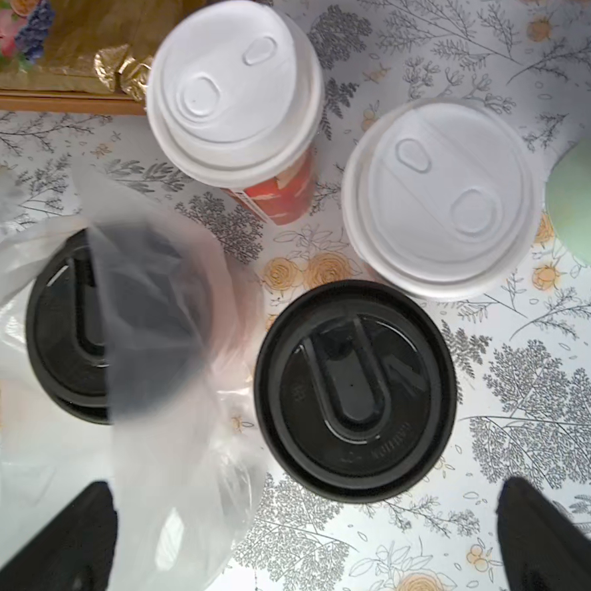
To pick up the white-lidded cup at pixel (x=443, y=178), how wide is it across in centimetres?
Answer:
8.9 centimeters
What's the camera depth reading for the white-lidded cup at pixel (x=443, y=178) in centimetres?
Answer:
19.7 centimeters
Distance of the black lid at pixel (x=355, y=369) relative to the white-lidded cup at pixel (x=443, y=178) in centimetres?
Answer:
8.7 centimeters
